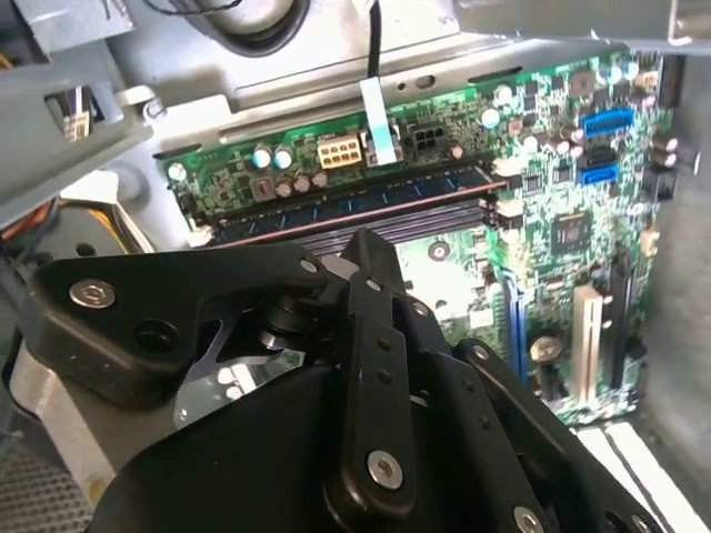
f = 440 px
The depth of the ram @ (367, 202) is twenty centimetres.
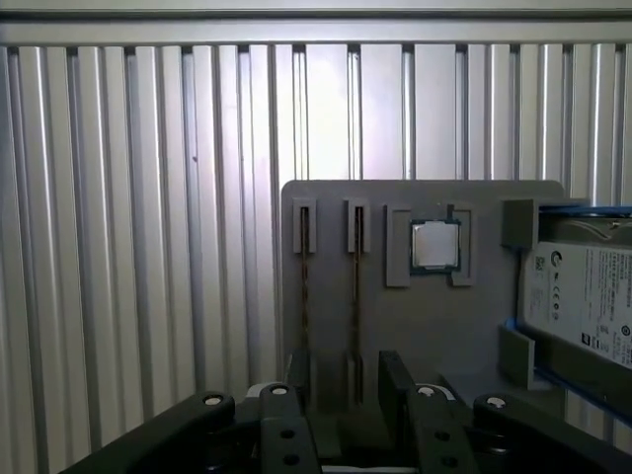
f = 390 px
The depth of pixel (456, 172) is twenty-nine centimetres.
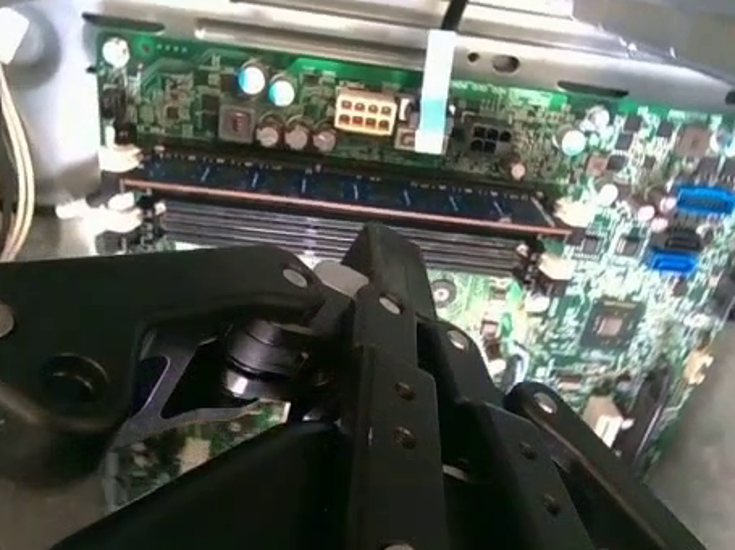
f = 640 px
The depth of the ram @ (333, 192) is twenty centimetres.
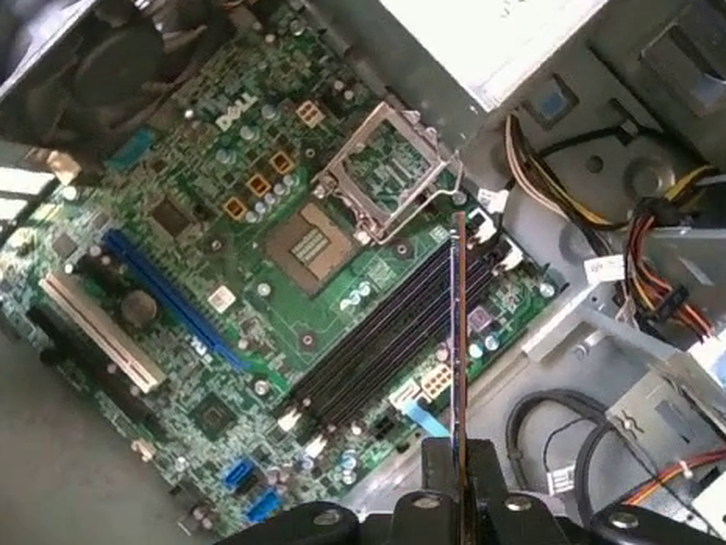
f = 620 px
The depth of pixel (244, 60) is thirty-five centimetres.
